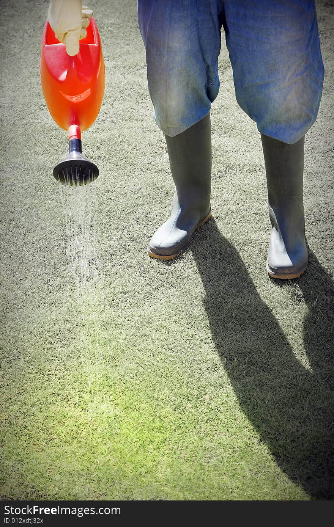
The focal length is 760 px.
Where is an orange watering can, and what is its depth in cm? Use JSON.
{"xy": [74, 96], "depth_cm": 177.3}
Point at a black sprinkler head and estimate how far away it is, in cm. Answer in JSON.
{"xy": [75, 167], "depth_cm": 166.1}
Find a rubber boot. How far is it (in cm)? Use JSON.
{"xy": [285, 207], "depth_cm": 193.0}
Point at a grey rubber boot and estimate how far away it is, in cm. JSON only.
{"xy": [186, 189], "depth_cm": 200.4}
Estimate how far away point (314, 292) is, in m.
1.91
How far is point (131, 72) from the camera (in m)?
2.66
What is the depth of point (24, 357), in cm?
182.6
